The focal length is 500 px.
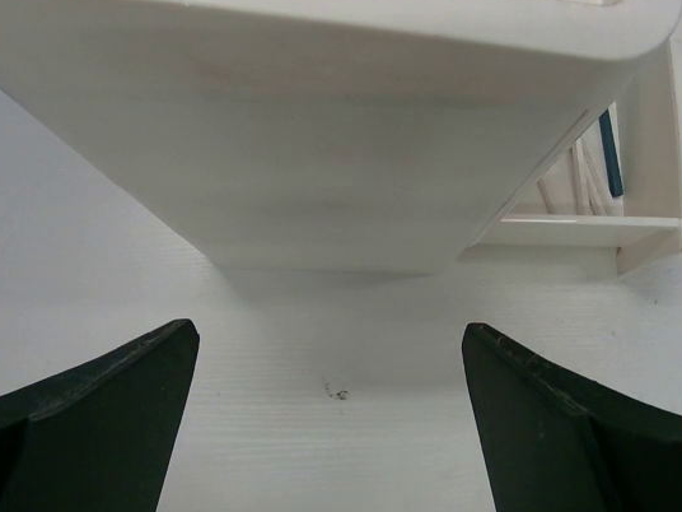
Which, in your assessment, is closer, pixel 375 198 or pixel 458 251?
pixel 375 198

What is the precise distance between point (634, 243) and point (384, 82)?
281mm

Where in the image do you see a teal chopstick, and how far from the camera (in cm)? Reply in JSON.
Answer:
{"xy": [610, 154], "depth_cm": 36.6}

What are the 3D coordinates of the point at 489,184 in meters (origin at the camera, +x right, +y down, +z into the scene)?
(0.055, -0.026, 0.183)

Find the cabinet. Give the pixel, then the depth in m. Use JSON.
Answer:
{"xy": [327, 154], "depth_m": 0.165}

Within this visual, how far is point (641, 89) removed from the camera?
13.60 inches

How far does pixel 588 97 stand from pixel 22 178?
1.304 feet

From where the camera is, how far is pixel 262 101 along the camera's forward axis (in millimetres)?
134

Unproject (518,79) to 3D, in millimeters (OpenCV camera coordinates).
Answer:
(42, -42, 119)

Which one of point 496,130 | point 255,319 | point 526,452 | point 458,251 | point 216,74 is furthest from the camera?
point 255,319

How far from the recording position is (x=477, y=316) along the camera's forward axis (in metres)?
0.345

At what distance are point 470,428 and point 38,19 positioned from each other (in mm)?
314

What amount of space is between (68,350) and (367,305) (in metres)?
0.213

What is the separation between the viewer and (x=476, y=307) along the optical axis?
1.137 feet

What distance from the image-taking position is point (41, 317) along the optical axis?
1.159 ft

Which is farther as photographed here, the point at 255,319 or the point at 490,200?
the point at 255,319

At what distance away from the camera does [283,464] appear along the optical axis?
325mm

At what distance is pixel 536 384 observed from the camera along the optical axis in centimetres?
9.2

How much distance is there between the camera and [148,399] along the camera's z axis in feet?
0.377
